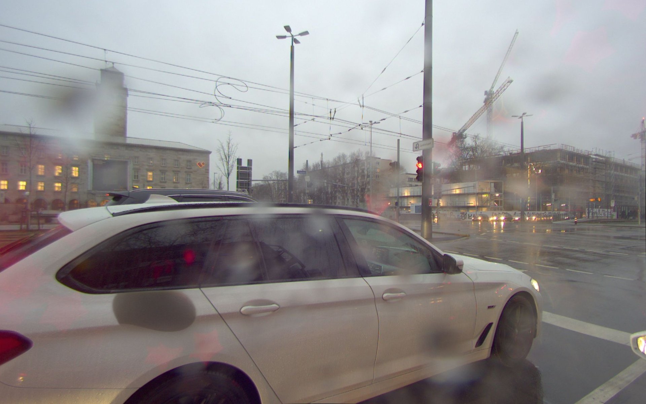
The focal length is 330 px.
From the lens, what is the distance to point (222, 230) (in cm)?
201

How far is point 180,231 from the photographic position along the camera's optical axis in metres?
1.92

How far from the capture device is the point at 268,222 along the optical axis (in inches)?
85.8

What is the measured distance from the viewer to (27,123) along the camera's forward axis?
644 inches

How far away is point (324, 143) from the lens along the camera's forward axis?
23.3 m

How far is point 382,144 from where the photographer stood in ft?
49.8

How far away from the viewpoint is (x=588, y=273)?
7356 millimetres

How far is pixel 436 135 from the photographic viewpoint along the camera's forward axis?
14.3m

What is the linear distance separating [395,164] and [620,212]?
230 ft

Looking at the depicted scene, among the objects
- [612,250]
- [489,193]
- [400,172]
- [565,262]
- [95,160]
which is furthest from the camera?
[489,193]

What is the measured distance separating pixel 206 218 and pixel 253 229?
0.31 m

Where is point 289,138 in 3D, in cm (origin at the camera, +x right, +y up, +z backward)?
(-249, 443, -2309)

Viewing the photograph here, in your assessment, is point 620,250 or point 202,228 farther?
point 620,250

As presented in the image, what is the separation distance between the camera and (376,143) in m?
15.1

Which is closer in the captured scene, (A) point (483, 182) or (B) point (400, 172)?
(B) point (400, 172)

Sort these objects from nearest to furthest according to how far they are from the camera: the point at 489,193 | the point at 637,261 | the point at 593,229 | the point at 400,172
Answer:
1. the point at 637,261
2. the point at 400,172
3. the point at 593,229
4. the point at 489,193

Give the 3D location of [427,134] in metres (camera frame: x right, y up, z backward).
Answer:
(4.44, 2.90, -14.42)

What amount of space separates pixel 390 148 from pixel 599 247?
850 cm

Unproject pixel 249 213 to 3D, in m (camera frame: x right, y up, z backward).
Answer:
(-0.48, -0.05, -2.11)

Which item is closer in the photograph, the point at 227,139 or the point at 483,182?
the point at 227,139

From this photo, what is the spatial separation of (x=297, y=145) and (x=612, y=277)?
1889 cm

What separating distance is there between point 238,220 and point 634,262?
11.3 metres

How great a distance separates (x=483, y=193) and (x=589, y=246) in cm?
6991
